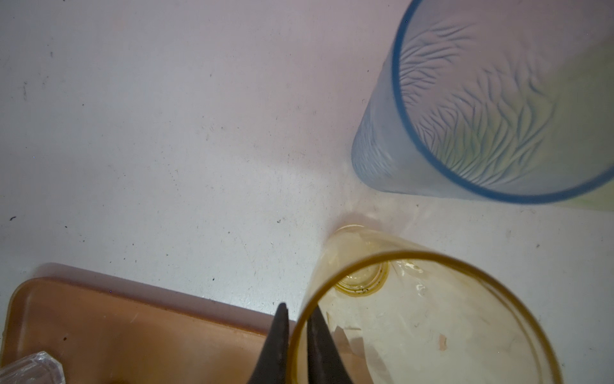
depth to pixel (231, 96) (cm) = 22.1
3D distance between pixel (175, 191) and pixel (85, 226) (cm) = 10.9
farther item, pixel (262, 234) vs pixel (537, 62) = pixel (262, 234)
